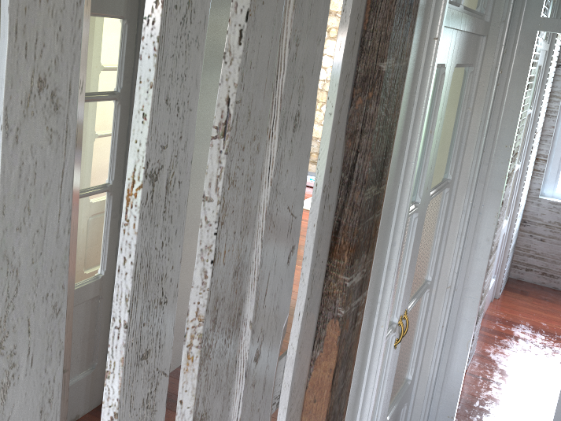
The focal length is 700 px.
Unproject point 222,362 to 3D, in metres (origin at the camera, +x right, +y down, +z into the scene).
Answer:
(-0.09, 0.23, 1.08)

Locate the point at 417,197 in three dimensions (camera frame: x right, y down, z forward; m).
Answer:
(0.43, -0.04, 2.24)

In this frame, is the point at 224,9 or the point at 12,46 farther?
the point at 224,9

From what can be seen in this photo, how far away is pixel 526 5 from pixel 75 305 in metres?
2.34

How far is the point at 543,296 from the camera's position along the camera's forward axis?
6.30 m

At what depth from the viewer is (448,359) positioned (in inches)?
122

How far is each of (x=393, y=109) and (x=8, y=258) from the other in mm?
1051

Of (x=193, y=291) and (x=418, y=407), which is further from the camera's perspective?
(x=418, y=407)

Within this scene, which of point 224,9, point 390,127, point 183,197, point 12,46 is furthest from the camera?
point 224,9

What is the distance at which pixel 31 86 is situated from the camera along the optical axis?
57cm

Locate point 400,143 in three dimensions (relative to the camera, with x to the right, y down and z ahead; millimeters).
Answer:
(275, -155, 1615)

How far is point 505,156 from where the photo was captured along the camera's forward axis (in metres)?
2.85

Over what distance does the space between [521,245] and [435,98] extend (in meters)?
4.81

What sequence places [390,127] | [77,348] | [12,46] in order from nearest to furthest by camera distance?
[12,46] → [390,127] → [77,348]

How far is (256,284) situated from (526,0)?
2076mm

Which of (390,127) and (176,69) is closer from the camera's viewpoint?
(176,69)

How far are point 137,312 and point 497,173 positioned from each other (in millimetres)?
2330

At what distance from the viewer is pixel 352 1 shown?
1.24m

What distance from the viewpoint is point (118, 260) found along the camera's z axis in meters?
0.78

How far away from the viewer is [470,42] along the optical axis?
2.40 m

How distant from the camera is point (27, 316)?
2.10 feet

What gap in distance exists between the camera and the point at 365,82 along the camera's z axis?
1387mm

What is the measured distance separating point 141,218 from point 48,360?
18cm
